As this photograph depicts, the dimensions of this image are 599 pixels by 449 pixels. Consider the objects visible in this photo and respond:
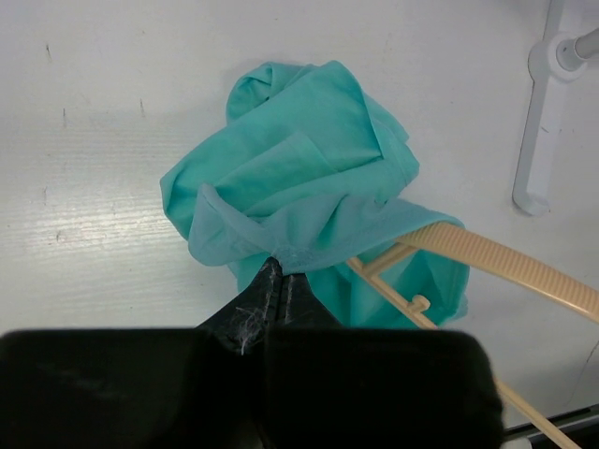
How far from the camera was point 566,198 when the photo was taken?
1.465 ft

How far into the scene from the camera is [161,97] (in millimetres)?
336

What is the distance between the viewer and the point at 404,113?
0.394m

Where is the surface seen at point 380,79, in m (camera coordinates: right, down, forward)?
(0.086, -0.157, 0.388)

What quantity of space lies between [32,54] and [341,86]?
0.267 meters

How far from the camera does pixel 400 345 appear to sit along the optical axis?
0.033m

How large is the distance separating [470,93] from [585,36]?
0.123 metres

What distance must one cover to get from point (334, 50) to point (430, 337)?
0.393 m

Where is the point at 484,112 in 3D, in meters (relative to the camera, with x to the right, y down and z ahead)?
(0.212, -0.132, 0.419)

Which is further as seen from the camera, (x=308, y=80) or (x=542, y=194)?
(x=542, y=194)

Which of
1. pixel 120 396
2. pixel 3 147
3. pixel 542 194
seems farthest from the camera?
pixel 542 194

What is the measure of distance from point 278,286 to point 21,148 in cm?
31.4

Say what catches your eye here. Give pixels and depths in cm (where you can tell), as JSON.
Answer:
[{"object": "table", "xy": [94, 140], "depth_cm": 32.2}, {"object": "shirt", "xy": [309, 159]}]

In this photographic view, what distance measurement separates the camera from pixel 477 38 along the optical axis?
417 millimetres

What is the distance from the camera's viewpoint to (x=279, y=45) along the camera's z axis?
1.188ft

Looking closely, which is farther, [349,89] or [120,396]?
[349,89]

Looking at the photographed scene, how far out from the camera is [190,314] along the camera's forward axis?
1.119 ft

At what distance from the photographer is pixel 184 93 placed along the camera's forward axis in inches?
13.41
